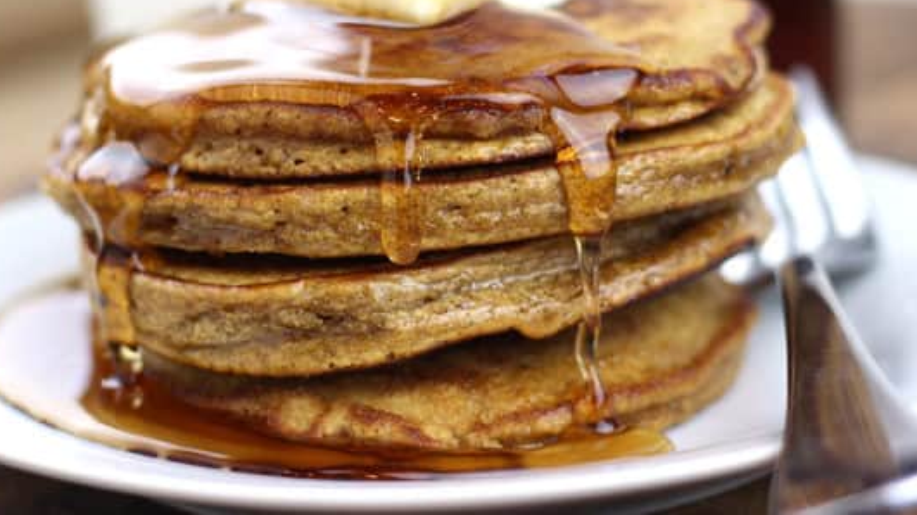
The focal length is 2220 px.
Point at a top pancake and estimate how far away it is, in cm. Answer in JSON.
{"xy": [337, 139], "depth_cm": 29.7}
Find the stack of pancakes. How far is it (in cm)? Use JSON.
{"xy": [468, 203], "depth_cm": 29.6}
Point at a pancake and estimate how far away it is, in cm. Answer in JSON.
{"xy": [437, 194], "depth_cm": 29.6}
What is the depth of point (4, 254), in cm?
38.2
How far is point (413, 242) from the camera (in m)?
0.296
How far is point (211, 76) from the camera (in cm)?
30.7
